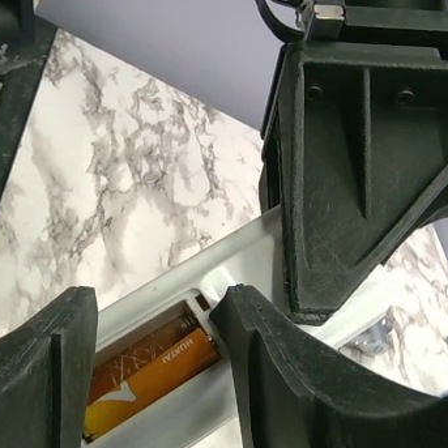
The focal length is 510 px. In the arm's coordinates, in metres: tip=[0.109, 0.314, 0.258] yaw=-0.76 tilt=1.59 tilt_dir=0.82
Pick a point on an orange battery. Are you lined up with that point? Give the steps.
Orange battery: at (192, 353)
Going straight down, the gripper lands at: (148, 311)
Offset right in the picture: about 0.012 m
Offset up in the picture: about -0.013 m
Picture right, in the arm's axes = (cos(yaw), sin(yaw)) = (cos(-0.76), sin(-0.76)) = (0.725, -0.689)
Picture up, in the arm's axes = (-sin(yaw), cos(yaw)) = (0.689, 0.725)
Move = offset right * picture right + offset up * picture up = 0.012 * (0.725, -0.689) + (-0.013) * (0.689, 0.725) = (0.000, -0.018) m
New position = tip + move = (0.109, 0.314) + (0.000, -0.018) = (0.109, 0.296) m
Length of the move = sqrt(0.000^2 + (-0.018)^2) = 0.018 m
Lined up (within 0.02 m)? 0.018 < 0.02, so yes
